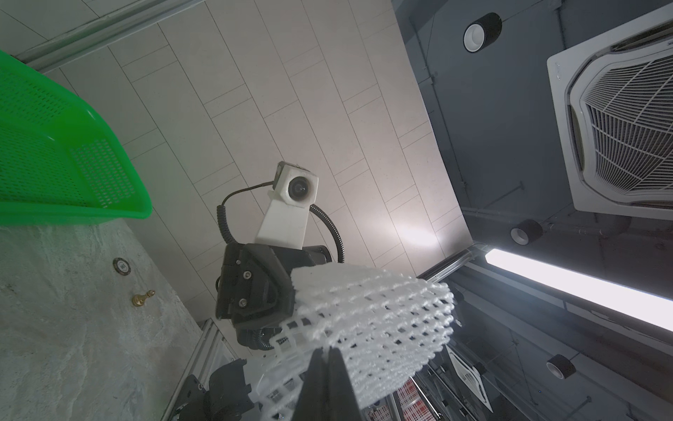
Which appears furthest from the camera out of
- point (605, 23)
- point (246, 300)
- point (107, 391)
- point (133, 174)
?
point (605, 23)

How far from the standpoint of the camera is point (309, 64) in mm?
676

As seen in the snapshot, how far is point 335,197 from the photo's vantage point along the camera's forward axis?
0.744 meters

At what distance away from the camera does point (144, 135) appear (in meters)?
0.600

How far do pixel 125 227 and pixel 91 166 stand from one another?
0.458 feet

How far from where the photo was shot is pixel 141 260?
1.770 ft

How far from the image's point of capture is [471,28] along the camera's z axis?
4.831ft

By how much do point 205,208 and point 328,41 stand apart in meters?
0.559

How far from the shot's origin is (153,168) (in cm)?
61.3

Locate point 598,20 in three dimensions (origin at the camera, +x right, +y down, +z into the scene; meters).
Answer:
(1.564, -1.057, 1.532)

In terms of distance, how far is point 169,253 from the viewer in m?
0.646

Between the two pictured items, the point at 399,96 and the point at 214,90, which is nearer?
the point at 214,90

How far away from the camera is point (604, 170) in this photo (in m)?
1.307

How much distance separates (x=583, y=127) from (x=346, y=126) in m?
1.386

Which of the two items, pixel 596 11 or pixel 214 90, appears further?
pixel 596 11

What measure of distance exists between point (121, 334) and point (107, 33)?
62.8cm

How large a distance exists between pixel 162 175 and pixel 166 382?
0.463m

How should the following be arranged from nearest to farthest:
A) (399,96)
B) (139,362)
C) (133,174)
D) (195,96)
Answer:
(139,362), (133,174), (195,96), (399,96)

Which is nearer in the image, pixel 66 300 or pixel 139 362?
pixel 66 300

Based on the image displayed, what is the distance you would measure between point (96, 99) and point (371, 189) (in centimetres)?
75.3

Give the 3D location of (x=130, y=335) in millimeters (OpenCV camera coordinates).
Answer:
(-382, 217, 413)

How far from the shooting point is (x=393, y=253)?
81.3 centimetres

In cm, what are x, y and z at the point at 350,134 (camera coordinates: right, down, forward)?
(4.2, -21.3, 73.0)
